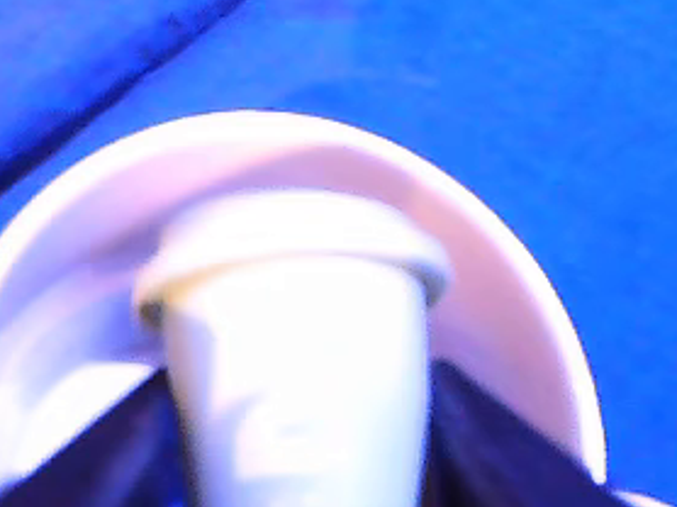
(1) Please tell me the depth of the spot at pixel 663,3 as seen from the camera.
A: 179mm
B: 270mm
C: 408mm
D: 617mm
Solution: B: 270mm
(2) Please tell me the depth of the spot at pixel 549,383 as seen from the camera.
A: 149mm
B: 289mm
Solution: A: 149mm
(3) Please tell me the depth of the spot at pixel 191,74 as seen from the camera.
A: 333mm
B: 158mm
C: 229mm
Solution: C: 229mm
(4) Please tell me the depth of the spot at pixel 157,103 as seen from the camera.
A: 2034mm
B: 976mm
C: 225mm
D: 468mm
Solution: C: 225mm
(5) Please tell me the depth of the spot at pixel 607,220 as seen from the camera.
A: 1032mm
B: 244mm
C: 118mm
D: 501mm
Solution: B: 244mm
(6) Please tell me the depth of the spot at pixel 215,71 as seen from the camera.
A: 231mm
B: 407mm
Solution: A: 231mm
